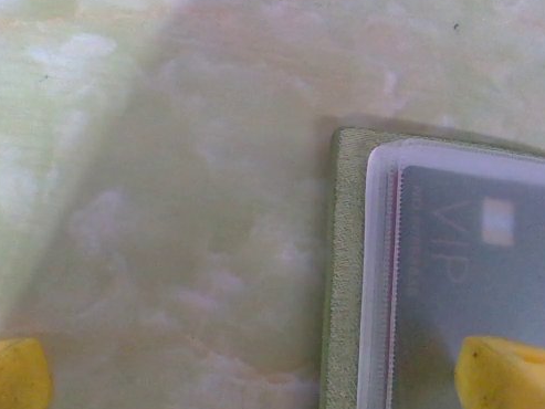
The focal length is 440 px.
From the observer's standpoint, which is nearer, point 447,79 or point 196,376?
point 196,376

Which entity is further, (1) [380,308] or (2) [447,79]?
(2) [447,79]

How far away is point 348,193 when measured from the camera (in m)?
0.106

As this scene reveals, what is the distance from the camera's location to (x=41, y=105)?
97 millimetres

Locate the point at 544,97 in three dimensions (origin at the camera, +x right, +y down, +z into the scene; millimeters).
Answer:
(81, -32, 134)

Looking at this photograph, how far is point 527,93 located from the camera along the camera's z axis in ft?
0.435

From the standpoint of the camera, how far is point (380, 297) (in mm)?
102

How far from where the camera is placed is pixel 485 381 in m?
0.086

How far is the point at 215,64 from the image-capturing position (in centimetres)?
10.9

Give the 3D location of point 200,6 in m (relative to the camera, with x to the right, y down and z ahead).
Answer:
(-0.019, -0.051, 0.109)

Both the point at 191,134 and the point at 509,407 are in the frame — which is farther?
the point at 191,134

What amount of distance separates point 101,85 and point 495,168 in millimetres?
99

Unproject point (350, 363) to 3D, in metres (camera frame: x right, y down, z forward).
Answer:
(0.018, 0.036, 0.101)

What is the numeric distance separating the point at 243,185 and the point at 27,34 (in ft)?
0.206

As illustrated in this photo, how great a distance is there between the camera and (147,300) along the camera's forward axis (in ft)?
0.323

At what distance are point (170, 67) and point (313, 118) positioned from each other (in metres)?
0.039

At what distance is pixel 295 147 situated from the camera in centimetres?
11.2

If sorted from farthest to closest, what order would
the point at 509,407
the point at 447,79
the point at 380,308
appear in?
the point at 447,79
the point at 380,308
the point at 509,407

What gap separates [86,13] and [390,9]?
82 mm

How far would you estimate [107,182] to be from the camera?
0.324ft

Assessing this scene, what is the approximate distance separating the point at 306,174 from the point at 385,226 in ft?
0.076

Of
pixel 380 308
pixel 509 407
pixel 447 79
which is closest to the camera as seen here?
pixel 509 407

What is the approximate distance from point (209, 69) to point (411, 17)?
0.061 metres
